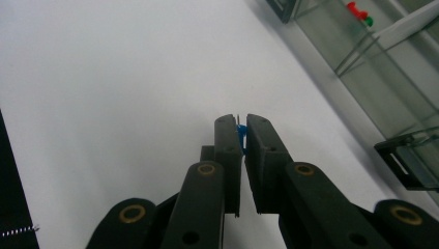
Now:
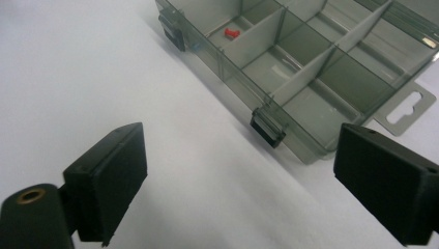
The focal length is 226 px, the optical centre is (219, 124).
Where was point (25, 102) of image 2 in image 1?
[77, 63]
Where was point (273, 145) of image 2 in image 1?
[406, 185]
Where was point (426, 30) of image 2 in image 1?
out of view
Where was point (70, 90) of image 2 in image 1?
[131, 56]
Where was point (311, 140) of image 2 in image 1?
out of view
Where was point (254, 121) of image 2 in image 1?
[387, 147]
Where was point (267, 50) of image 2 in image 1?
[408, 38]
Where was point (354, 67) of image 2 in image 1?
out of view
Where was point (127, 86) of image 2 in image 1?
[204, 61]
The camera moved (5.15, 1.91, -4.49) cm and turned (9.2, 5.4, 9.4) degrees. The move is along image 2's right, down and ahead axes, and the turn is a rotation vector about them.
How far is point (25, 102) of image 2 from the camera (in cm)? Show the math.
In image 1: (77, 63)
Lens distortion: small
Corrected for the turn = (77, 63) rotated by (-9.2, -5.4, -9.4) degrees = (43, 124)
Shift in y = 124 − 102 = 22 px
Pixels from centre = 124 − 124 = 0 px
Depth = (focal length × move down − pixels from centre × move ahead) / shift = (226 × 1.91 − 0 × (-4.49)) / 22 = (431.66 − 0) / 22 = 431.66 / 22 = 19.6 cm
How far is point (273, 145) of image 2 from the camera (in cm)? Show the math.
In image 1: (406, 185)
Lens distortion: small
Corrected for the turn = (406, 185) rotated by (-9.2, -5.4, -9.4) degrees = (390, 190)
Shift in x = 390 − 273 = 117 px
Pixels from centre = 390 − 219 = 171 px
Depth = (focal length × move right − pixels from centre × move ahead) / shift = (226 × 5.15 − 171 × (-4.49)) / 117 = (1163.9 − (-767.79)) / 117 = 1931.69 / 117 = 16.5 cm
